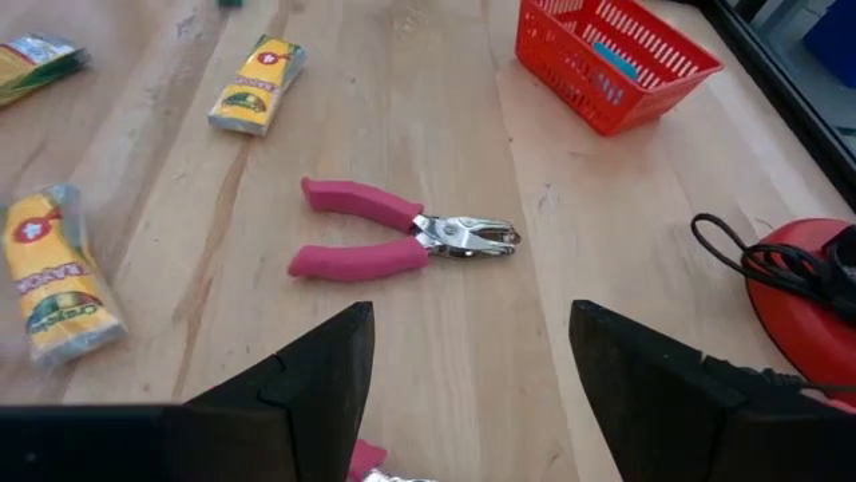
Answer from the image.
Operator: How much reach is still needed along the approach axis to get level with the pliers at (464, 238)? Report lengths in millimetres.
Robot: About 146 millimetres, forward only.
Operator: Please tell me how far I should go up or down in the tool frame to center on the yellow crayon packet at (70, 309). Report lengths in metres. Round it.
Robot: You'd move 0.04 metres down.
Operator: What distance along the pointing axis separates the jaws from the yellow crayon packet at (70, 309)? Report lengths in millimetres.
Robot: About 67 millimetres.
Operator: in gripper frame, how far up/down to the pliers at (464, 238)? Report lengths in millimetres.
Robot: The gripper's vertical error to the pliers at (464, 238), expressed in its own frame, is 31 millimetres down.
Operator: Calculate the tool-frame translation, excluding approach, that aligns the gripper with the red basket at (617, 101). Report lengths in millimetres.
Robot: Move the gripper 133 millimetres to the right and 42 millimetres up.
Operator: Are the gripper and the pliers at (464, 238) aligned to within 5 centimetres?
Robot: yes
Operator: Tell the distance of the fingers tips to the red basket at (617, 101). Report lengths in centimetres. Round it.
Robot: Close to 29 centimetres.
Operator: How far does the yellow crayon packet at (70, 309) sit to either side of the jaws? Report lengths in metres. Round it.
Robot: About 0.17 metres to the left.
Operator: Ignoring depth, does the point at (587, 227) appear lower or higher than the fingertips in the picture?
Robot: In the picture, the point at (587, 227) appears higher than the fingertips.
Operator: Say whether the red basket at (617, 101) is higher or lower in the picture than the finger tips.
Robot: In the picture, the red basket at (617, 101) appears higher than the finger tips.
